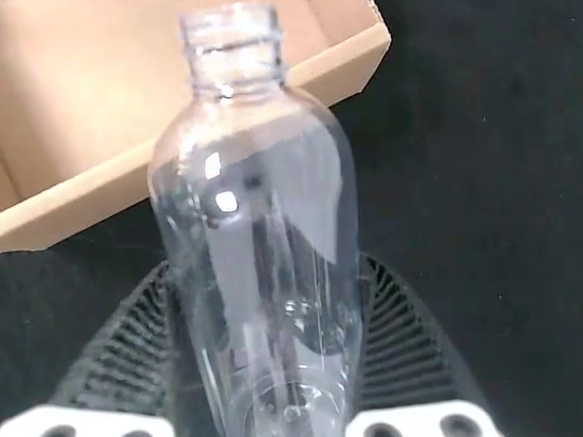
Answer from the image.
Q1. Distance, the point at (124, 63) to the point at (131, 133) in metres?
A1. about 0.031 m

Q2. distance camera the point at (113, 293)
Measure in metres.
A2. about 0.203 m

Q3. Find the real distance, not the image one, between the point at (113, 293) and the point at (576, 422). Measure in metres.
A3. about 0.204 m

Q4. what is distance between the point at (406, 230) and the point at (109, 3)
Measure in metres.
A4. about 0.162 m

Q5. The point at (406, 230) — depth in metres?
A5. about 0.208 m

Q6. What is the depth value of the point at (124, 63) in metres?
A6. about 0.207 m

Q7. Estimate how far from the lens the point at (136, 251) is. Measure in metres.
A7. about 0.204 m

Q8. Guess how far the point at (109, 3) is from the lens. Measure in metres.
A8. about 0.207 m

